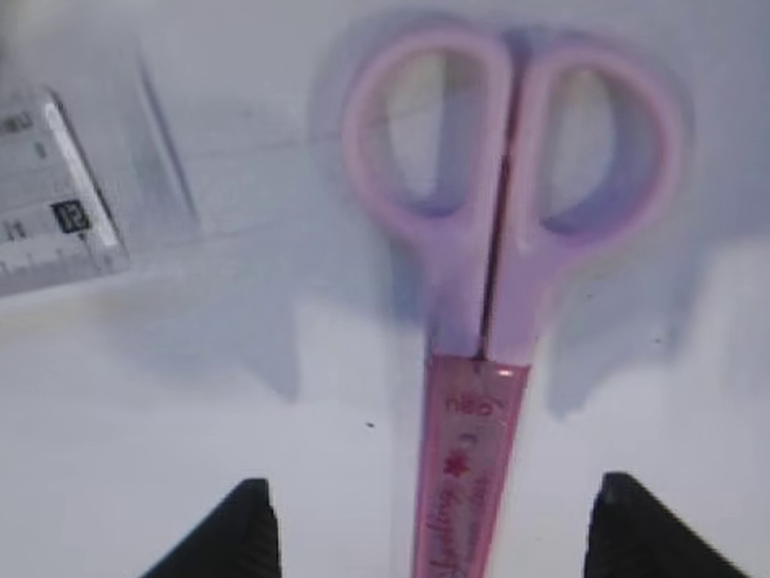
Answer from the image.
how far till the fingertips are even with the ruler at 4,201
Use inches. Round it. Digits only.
1

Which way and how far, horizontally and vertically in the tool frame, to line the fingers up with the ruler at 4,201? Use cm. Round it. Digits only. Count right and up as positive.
[-7, 4]

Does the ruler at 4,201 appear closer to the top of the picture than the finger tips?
yes

